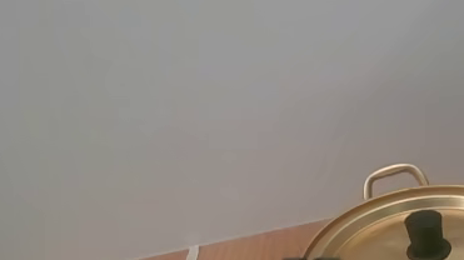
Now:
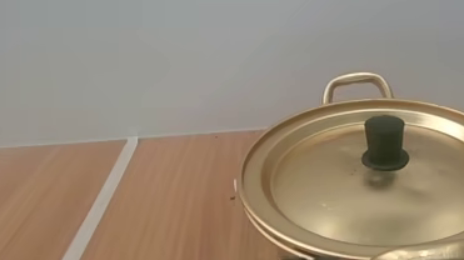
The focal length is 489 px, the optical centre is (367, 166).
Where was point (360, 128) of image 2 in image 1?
[402, 219]
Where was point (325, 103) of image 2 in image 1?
[366, 198]
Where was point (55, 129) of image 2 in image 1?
[126, 248]
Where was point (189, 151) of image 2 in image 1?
[246, 254]
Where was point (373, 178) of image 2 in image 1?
out of view
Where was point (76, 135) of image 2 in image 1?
[144, 251]
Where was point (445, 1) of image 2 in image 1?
out of view
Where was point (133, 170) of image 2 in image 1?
out of view
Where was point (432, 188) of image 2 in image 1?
out of view
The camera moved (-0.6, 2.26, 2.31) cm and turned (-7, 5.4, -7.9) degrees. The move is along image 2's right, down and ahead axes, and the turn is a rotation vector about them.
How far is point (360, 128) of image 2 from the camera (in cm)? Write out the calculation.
Same point in image 1: (402, 219)
Lens distortion: small
Without the rotation = (402, 219) rotated by (7, -5.4, 7.9) degrees = (352, 160)
Shift in y = 160 - 128 = 32 px
Pixels from centre = 160 - 166 = -6 px
Depth = (focal length × move down - pixels from centre × move ahead) / shift = (489 × 2.26 - (-6) × 2.31) / 32 = (1105.14 - (-13.86)) / 32 = 1119 / 32 = 35.0 cm
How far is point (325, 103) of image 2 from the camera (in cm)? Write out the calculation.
Same point in image 1: (366, 198)
Lens distortion: small
Without the rotation = (366, 198) rotated by (7, -5.4, 7.9) degrees = (320, 135)
Shift in y = 135 - 103 = 32 px
Pixels from centre = 135 - 166 = -31 px
Depth = (focal length × move down - pixels from centre × move ahead) / shift = (489 × 2.26 - (-31) × 2.31) / 32 = (1105.14 - (-71.61)) / 32 = 1176.75 / 32 = 36.8 cm
